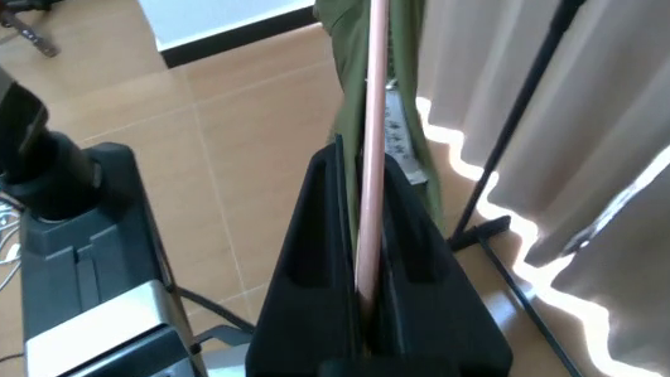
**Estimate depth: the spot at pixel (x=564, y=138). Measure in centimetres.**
About 81.6 centimetres from the camera.

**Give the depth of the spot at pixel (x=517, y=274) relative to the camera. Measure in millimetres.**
Close to 1127 millimetres.

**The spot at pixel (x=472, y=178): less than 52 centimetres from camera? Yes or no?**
No

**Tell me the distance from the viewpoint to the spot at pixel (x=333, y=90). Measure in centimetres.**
Roughly 155.6 centimetres from the viewpoint.

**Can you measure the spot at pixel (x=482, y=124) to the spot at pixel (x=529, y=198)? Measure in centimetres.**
21.6 centimetres or so.

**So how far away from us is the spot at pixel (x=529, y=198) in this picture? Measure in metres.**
1.024 metres, roughly.

